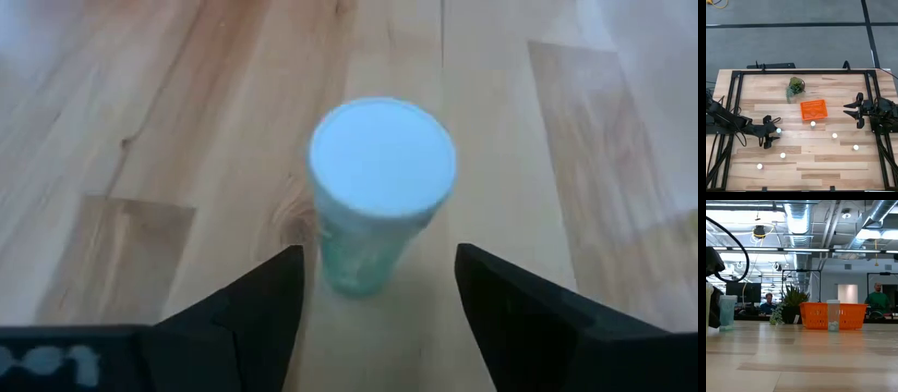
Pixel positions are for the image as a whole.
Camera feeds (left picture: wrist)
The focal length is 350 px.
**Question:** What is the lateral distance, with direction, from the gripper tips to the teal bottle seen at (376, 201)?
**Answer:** left by 6 millimetres

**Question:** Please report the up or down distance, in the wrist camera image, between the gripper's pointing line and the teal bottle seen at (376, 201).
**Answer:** up by 36 millimetres

